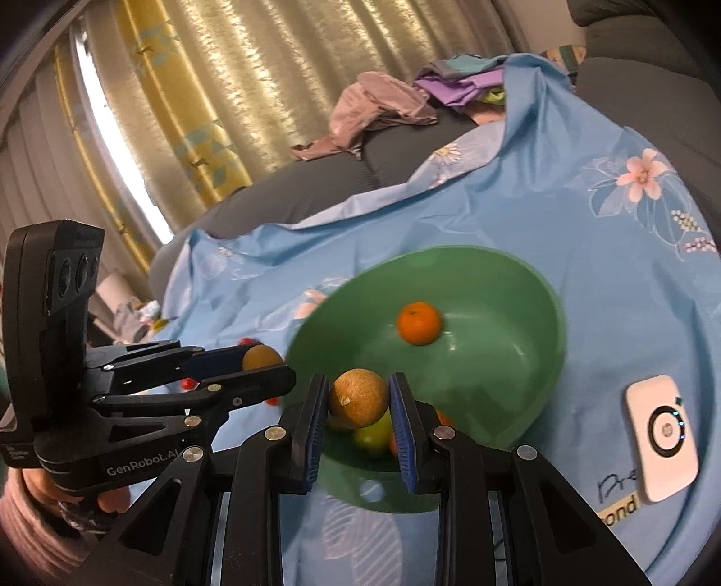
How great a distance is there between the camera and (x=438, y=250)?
0.809ft

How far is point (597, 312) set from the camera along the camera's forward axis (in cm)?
19.9

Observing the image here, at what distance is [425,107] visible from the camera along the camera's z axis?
464 mm

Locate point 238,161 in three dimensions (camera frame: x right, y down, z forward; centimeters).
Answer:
(-49.8, -61.0, 94.9)

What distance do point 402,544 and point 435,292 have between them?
220 mm

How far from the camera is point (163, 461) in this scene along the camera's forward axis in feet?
0.236

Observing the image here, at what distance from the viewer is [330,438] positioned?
176 millimetres

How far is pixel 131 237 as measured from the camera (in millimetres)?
966

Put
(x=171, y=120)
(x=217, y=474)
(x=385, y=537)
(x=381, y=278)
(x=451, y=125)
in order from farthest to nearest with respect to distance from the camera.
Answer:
(x=171, y=120)
(x=451, y=125)
(x=381, y=278)
(x=385, y=537)
(x=217, y=474)

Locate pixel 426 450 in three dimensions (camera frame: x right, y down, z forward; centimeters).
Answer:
(2.0, 4.2, 7.3)

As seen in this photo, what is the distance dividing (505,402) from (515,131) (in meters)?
0.500

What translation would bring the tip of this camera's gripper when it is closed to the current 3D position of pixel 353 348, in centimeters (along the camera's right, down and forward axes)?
(-0.6, 0.2, 14.4)

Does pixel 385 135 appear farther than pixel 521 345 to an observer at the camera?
Yes

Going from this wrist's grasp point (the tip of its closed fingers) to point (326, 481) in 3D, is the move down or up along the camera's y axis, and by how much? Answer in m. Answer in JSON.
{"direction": "down", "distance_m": 0.053}

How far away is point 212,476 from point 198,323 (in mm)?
590

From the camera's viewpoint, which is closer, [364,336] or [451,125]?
[364,336]

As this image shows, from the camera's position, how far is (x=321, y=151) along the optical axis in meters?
0.592

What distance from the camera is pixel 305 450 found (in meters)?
0.073

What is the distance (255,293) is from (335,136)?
1.336 feet

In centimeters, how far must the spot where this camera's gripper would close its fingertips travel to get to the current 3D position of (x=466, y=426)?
10.7

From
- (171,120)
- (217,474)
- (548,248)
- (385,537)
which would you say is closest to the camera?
(217,474)

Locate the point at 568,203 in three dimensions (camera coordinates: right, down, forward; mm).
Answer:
(355, -180, 347)

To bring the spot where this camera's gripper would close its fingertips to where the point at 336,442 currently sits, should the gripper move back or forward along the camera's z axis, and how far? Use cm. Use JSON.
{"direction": "forward", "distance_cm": 4.7}

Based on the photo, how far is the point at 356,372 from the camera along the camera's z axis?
0.115 m

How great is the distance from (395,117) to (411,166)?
0.428 feet

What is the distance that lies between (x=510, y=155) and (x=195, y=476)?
613 millimetres

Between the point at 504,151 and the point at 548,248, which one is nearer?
the point at 548,248
